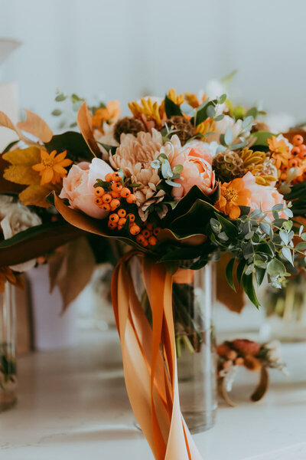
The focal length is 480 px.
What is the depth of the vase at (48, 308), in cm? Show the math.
Edge pixels: (45, 265), (53, 349)
Physical size ≈ 19.5 cm
Size in pixels = √((53 - 45)² + (349 - 265)²) = 84 px
Depth = focal length · physical size / size in pixels = 480 · 19.5 / 84 = 111.4 cm
